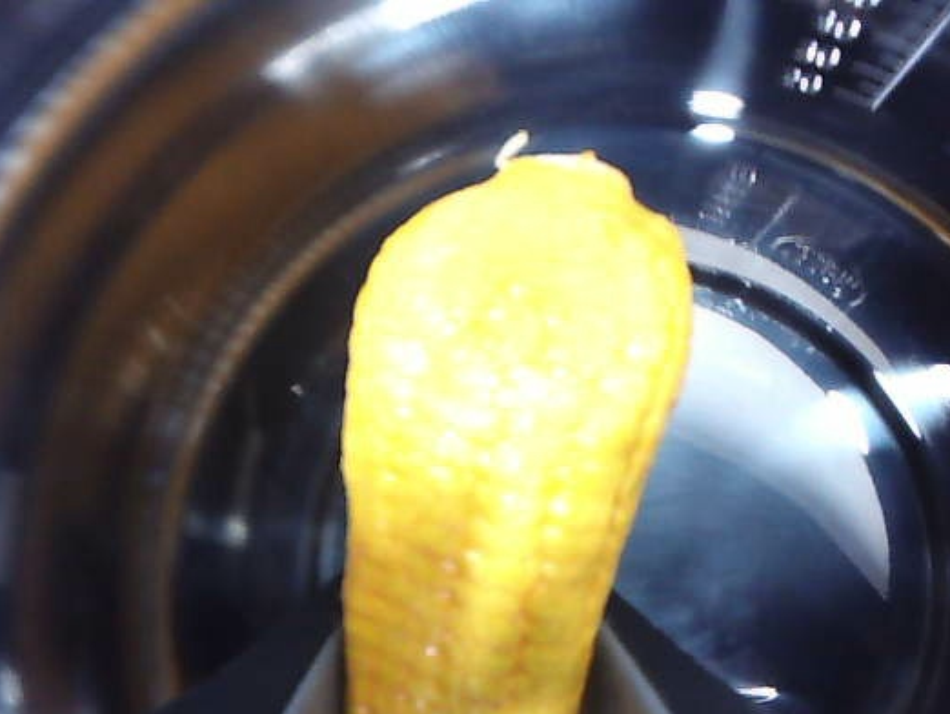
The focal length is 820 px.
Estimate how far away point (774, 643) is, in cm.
18.4
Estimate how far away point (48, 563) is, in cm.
13.3
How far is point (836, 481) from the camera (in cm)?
18.7
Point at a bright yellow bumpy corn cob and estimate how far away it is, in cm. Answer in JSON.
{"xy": [506, 512], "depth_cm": 8.8}
